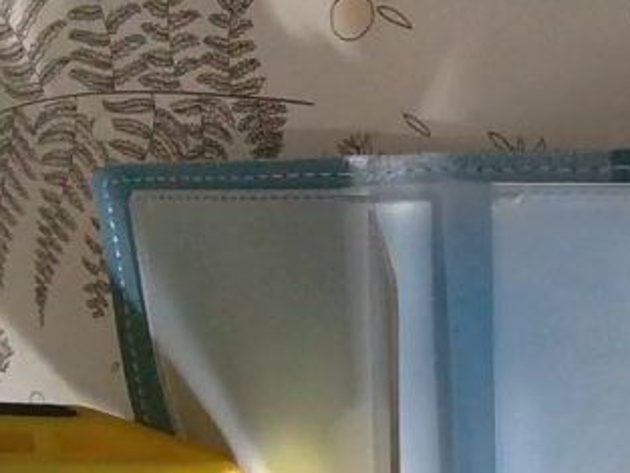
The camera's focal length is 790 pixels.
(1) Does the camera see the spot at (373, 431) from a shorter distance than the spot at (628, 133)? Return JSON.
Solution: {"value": false}
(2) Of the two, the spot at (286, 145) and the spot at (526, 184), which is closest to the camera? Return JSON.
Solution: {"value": "spot at (526, 184)"}
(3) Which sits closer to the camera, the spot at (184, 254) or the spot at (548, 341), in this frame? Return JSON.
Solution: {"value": "spot at (548, 341)"}
